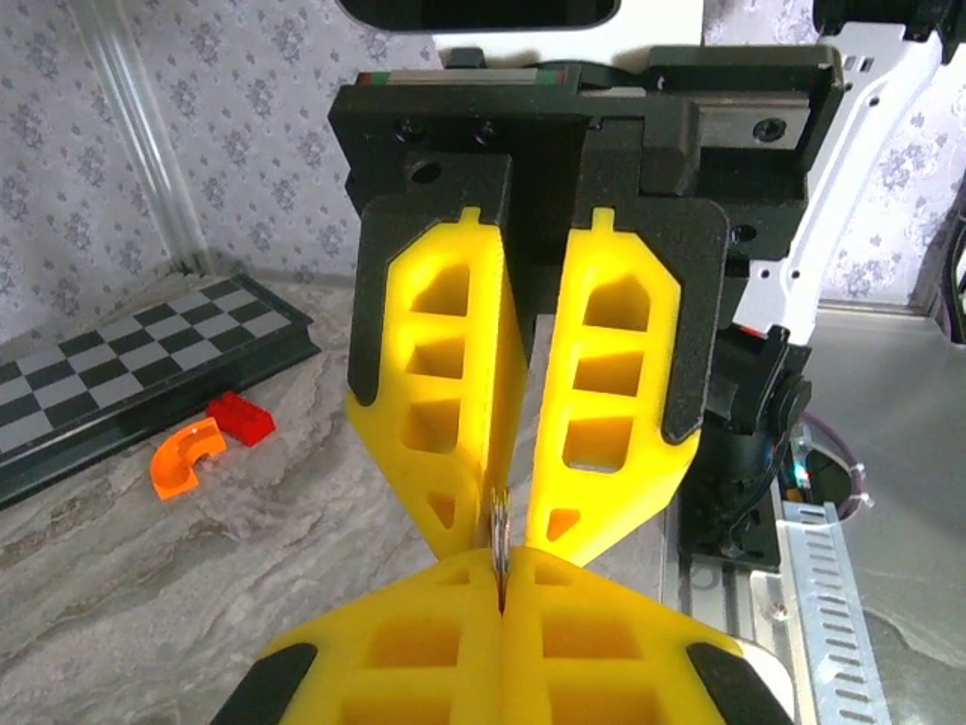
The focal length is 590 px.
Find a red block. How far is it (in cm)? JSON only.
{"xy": [239, 419], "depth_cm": 55.4}
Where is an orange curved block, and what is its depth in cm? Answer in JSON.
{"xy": [199, 438], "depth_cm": 53.9}
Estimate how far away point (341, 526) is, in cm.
47.0
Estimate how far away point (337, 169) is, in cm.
78.8
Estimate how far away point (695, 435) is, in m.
0.095
